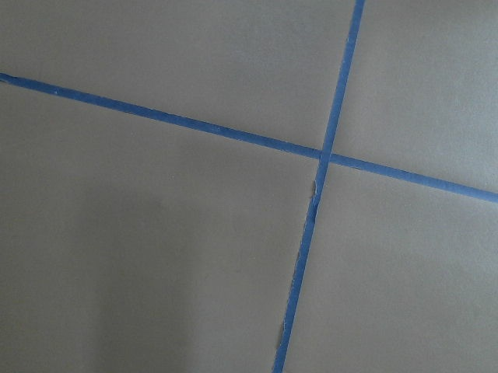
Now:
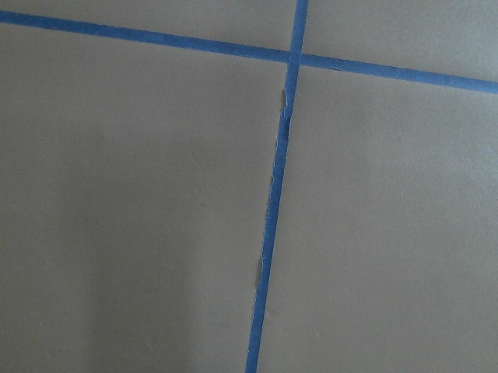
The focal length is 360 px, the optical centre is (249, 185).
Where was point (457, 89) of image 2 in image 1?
[455, 194]
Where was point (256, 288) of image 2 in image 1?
[276, 350]
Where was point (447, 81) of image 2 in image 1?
[447, 187]
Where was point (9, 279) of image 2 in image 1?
[60, 323]
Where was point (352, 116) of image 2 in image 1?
[369, 208]
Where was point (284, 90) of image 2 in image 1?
[314, 181]
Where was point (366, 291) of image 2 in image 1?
[371, 361]
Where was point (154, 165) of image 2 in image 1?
[200, 233]
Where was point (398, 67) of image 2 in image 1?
[409, 172]
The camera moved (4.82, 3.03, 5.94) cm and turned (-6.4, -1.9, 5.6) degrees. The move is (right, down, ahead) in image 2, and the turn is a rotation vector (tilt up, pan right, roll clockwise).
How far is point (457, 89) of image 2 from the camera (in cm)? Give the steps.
Same point in image 1: (455, 194)
Lens distortion: small
With the camera's turn undone = (455, 194) rotated by (6.4, 1.9, -5.6) degrees = (470, 132)
Disparity in y = 132 - 89 = 43 px
Pixels from centre = 132 - 185 = -53 px
Depth = (focal length * move down - pixels from centre * move ahead) / disparity = (360 * 3.03 - (-53) * 5.94) / 43 = (1090.8 - (-314.82)) / 43 = 1405.62 / 43 = 32.7 cm
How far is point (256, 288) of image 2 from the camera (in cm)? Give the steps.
Same point in image 1: (276, 350)
Lens distortion: small
With the camera's turn undone = (276, 350) rotated by (6.4, 1.9, -5.6) degrees = (300, 300)
Disparity in x = 300 - 256 = 44 px
Pixels from centre = 300 - 249 = 51 px
Depth = (focal length * move right - pixels from centre * move ahead) / disparity = (360 * 4.82 - 51 * 5.94) / 44 = (1735.2 - 302.94) / 44 = 1432.26 / 44 = 32.6 cm
